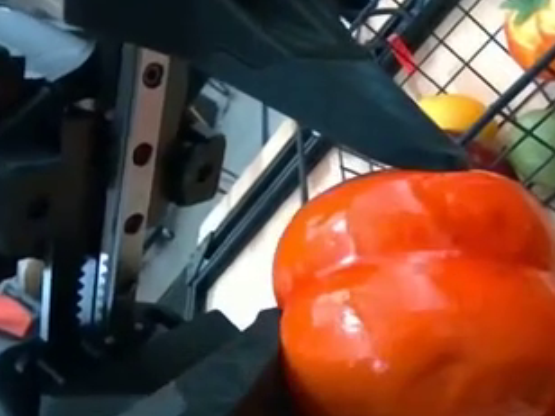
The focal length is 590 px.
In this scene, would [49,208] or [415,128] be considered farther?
[49,208]

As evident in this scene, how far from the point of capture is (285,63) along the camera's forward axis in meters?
0.117

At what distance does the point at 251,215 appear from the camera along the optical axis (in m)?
0.769

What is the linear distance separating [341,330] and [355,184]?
0.094ft

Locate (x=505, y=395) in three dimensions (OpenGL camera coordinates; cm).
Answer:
(3.1, -2.6, -7.5)

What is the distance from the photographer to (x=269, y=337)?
9.4 centimetres

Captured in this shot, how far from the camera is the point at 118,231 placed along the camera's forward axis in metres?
0.156

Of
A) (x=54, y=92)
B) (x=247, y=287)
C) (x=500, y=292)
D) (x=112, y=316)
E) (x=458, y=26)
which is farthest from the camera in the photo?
(x=247, y=287)

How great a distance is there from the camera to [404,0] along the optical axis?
62.5cm

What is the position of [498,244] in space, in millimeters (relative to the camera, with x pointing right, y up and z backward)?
(35, -6, -88)

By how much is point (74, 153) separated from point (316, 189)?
21.10 inches

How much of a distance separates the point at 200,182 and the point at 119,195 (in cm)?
2.2

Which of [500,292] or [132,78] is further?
[132,78]

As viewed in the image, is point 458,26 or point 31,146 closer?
point 31,146

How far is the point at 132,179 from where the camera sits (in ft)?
0.501

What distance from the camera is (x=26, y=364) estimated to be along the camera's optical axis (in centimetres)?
16.3

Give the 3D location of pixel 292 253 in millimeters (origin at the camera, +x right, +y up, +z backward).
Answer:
(3, -8, -100)

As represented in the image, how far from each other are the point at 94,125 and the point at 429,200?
0.090 m

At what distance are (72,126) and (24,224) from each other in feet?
0.081

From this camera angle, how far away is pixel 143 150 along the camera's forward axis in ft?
0.504

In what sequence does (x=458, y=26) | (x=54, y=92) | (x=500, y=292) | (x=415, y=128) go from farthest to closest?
1. (x=458, y=26)
2. (x=54, y=92)
3. (x=415, y=128)
4. (x=500, y=292)

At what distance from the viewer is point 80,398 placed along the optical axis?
0.151 metres
